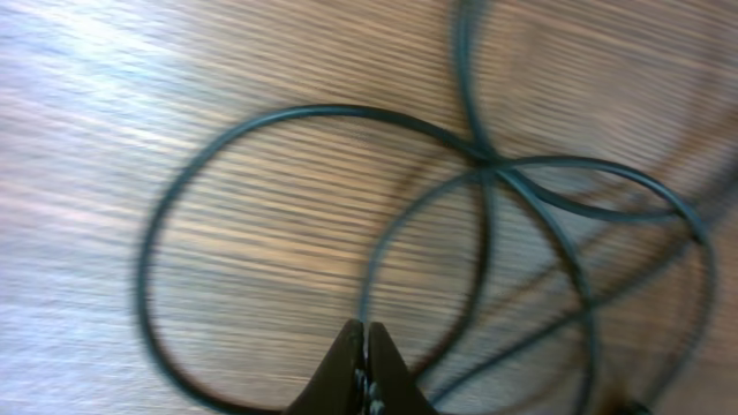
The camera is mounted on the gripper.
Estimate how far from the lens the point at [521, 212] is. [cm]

13.2 centimetres, roughly.

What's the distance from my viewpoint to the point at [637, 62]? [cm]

12.8 centimetres or so.

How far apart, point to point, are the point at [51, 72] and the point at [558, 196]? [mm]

I'd say 160 millimetres.

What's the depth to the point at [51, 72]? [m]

I'd estimate 0.101 metres.

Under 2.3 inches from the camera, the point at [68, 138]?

no

